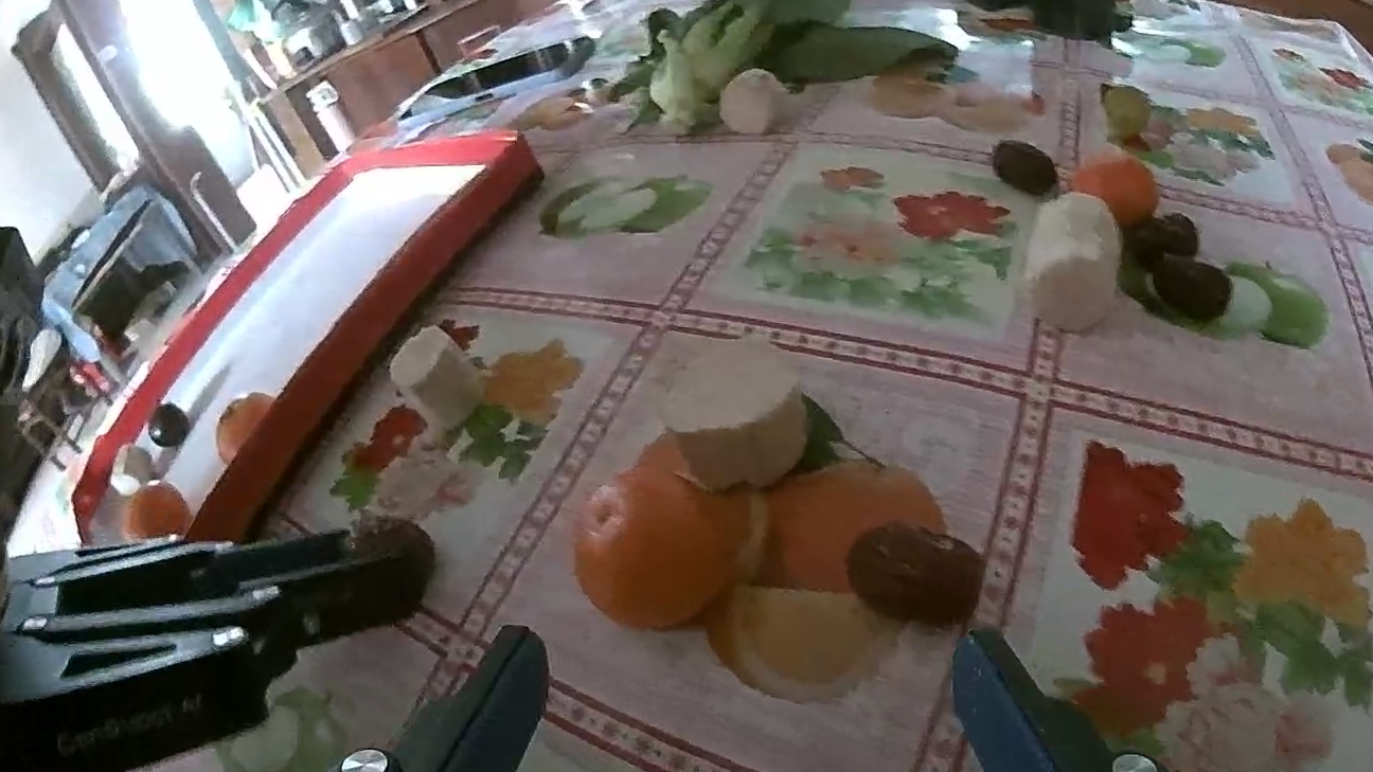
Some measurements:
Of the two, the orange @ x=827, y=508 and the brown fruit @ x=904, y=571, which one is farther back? the orange
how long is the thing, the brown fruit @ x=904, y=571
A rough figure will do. 1 inch
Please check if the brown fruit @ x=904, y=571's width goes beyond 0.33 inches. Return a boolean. true
